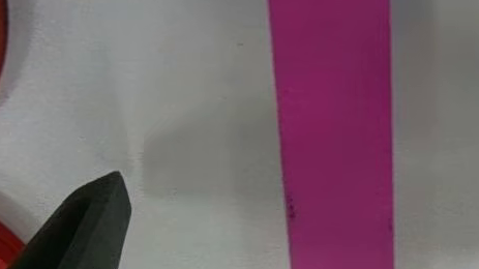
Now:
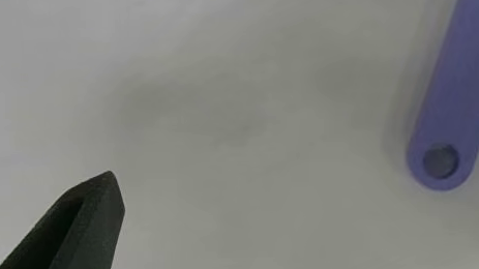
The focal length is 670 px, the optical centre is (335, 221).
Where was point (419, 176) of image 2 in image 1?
out of view
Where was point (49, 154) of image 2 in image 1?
out of view
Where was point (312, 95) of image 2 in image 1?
out of view
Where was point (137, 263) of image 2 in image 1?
out of view
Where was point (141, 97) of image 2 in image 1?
out of view
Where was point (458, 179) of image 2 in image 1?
out of view
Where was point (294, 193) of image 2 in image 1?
out of view
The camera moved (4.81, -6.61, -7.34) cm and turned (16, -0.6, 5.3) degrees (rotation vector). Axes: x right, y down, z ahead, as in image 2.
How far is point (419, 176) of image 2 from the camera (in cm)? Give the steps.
Match in image 1: out of view, so can't triangulate
Estimated depth: about 17.9 cm
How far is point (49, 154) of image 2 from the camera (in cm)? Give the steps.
Match in image 1: out of view, so can't triangulate
Estimated depth: about 18.3 cm
